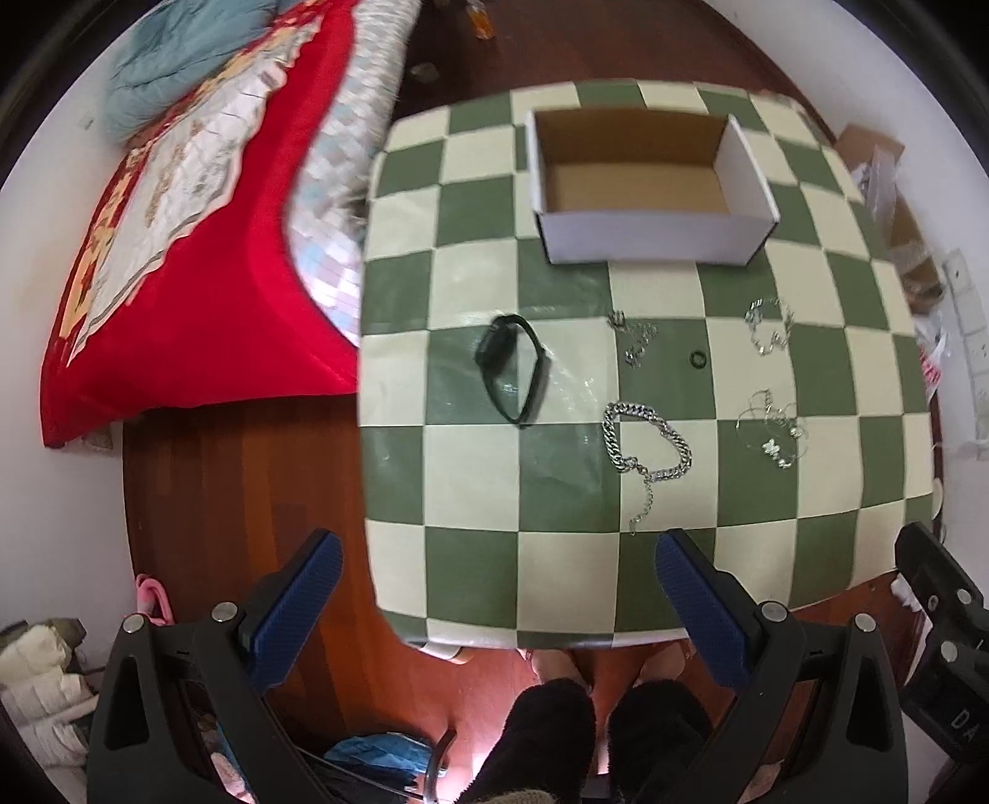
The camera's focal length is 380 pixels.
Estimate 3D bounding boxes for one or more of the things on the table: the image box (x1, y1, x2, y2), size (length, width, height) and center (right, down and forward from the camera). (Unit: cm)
black smartwatch: [474, 314, 549, 427], [7.5, 4.7, 3.1], [1.3, -2.5, 27.4] cm
white cardboard box: [527, 108, 779, 265], [19.1, 14.2, 6.8], [12.6, -18.5, 25.3] cm

